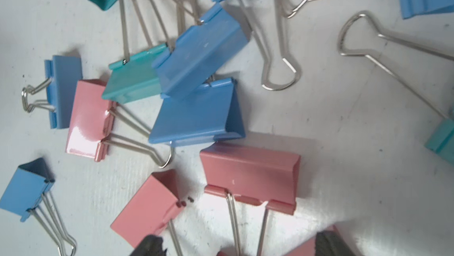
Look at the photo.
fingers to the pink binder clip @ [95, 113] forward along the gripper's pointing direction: 9 cm.
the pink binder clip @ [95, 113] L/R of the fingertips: Left.
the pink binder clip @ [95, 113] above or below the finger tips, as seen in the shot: Above.
